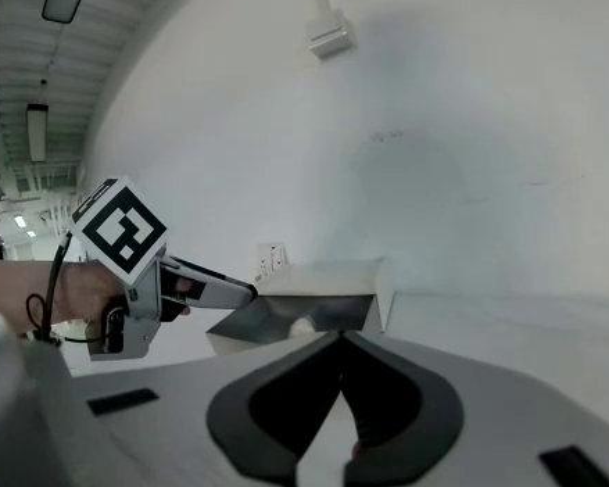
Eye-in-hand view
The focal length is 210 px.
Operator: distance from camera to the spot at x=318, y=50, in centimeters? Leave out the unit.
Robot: 33.6
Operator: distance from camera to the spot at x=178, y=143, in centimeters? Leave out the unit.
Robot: 68.2
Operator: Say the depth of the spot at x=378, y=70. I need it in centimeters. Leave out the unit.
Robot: 31.2
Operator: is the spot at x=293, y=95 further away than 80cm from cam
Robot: no
